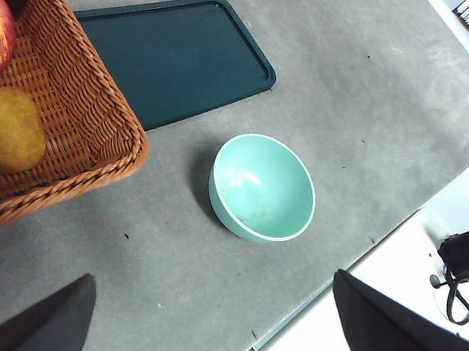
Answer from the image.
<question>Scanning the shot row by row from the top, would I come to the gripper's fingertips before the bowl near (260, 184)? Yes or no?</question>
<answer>No.</answer>
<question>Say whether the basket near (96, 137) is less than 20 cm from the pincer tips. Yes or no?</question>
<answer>No</answer>
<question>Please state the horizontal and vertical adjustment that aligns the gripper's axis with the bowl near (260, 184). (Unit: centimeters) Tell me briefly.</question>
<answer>Move 5.2 cm right and 7.5 cm down.</answer>
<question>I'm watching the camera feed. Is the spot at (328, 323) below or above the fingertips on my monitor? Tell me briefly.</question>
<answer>In the image, the spot at (328, 323) is below the fingertips.</answer>
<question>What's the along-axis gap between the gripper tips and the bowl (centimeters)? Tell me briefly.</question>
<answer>Around 31.5 cm forward.</answer>
